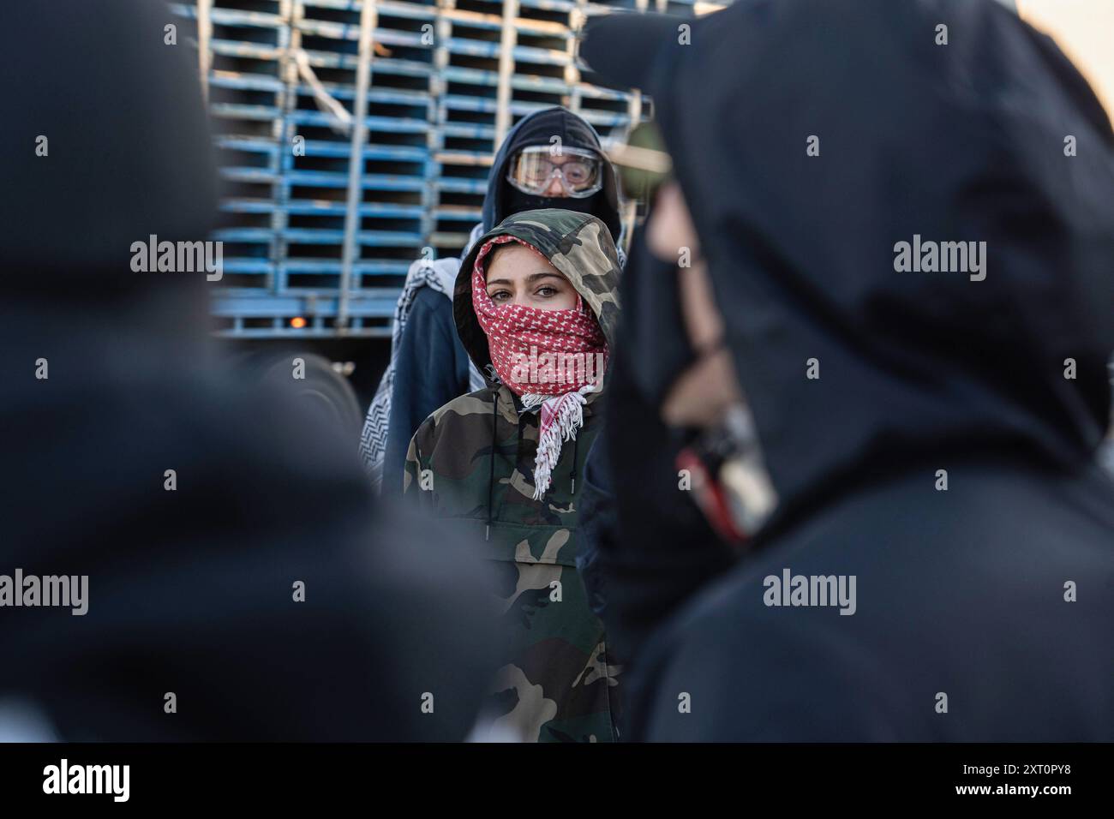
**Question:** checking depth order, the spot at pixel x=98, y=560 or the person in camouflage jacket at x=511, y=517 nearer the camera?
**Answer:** spot at pixel x=98, y=560

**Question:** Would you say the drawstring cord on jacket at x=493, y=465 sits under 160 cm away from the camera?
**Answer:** No.

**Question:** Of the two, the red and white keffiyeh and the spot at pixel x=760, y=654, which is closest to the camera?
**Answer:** spot at pixel x=760, y=654

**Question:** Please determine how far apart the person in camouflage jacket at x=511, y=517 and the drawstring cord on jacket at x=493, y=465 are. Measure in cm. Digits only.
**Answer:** 10

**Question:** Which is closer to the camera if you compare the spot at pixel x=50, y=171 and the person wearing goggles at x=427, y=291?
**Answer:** spot at pixel x=50, y=171

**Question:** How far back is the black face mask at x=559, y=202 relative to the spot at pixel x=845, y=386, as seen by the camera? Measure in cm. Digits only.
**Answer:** 202

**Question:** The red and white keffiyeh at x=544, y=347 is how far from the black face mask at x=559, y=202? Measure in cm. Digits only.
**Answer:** 79

